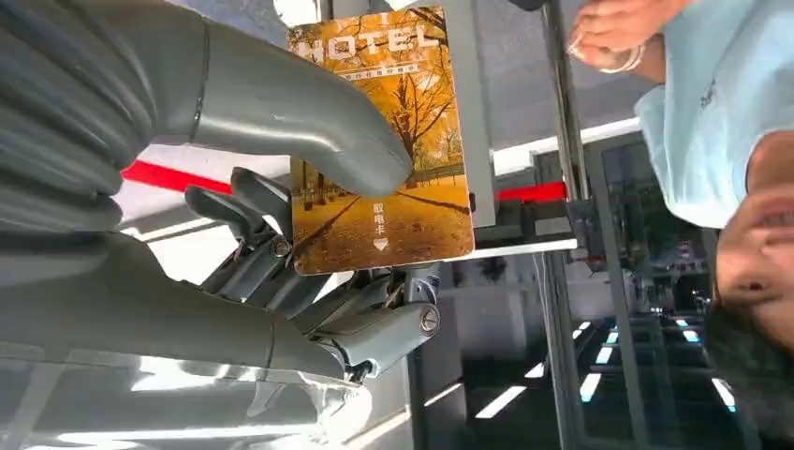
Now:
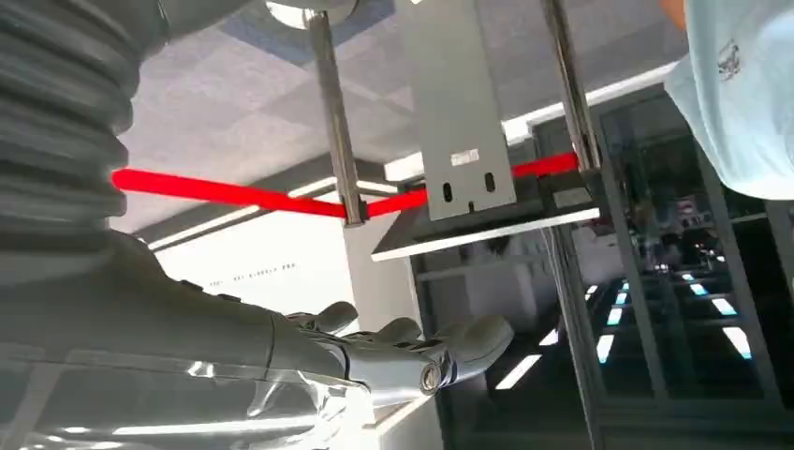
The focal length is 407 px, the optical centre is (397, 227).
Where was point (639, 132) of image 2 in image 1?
[639, 172]
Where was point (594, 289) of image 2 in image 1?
[586, 325]
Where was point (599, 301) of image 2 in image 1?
[590, 338]
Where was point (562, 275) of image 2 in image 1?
[550, 305]
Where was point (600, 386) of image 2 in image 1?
[580, 424]
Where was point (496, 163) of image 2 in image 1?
[481, 186]
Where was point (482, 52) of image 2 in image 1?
[477, 74]
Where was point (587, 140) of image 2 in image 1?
[577, 172]
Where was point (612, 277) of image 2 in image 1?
[605, 316]
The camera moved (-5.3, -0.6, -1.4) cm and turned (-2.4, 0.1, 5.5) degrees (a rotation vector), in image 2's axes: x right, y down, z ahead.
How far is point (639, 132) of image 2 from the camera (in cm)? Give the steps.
Match in image 1: (639, 172)
Lens distortion: small
Without the rotation = (639, 172) rotated by (2.4, -0.1, -5.5) degrees = (633, 131)
Parallax in x = 633 - 639 = -6 px, too small to triangulate
Estimated depth ≈ 325.8 cm
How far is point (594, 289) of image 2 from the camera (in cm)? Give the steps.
Match in image 1: (586, 325)
Lens distortion: small
Without the rotation = (586, 325) rotated by (2.4, -0.1, -5.5) degrees = (591, 289)
Parallax in x = 591 - 594 = -3 px, too small to triangulate
Estimated depth ≈ 329.6 cm
